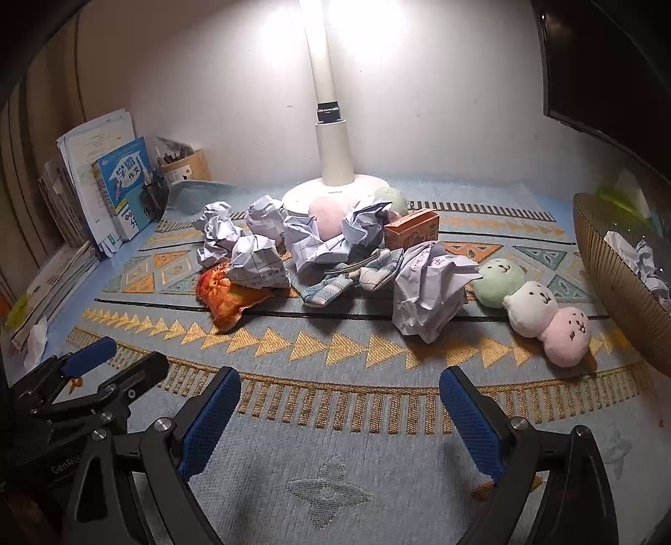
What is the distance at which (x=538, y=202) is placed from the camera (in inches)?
12.18

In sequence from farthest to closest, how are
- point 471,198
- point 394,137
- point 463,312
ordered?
point 394,137
point 471,198
point 463,312

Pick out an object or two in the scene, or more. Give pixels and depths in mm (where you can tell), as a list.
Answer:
- green plush (499, 283): 165 mm
- basket (617, 302)
- big crumpled paper (428, 289): 146 mm

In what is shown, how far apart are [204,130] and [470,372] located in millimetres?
566

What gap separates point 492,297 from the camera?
0.552ft

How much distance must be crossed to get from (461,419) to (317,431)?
8.2 centimetres

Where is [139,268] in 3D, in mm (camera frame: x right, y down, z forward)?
(-311, -45, 314)

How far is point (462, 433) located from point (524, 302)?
0.375 feet

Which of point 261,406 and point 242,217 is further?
point 242,217

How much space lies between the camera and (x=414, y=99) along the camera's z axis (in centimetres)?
30.6

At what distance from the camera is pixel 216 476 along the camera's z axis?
0.371ft

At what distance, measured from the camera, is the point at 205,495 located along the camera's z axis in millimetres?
103

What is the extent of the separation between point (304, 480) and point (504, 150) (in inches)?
19.85

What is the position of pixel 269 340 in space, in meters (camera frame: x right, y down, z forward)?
(-0.052, 0.033, 0.187)

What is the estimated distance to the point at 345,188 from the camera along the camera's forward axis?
0.35 m

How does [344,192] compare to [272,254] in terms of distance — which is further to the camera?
[344,192]

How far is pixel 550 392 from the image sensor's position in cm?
11.9

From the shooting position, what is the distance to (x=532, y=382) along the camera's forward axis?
12.9 centimetres
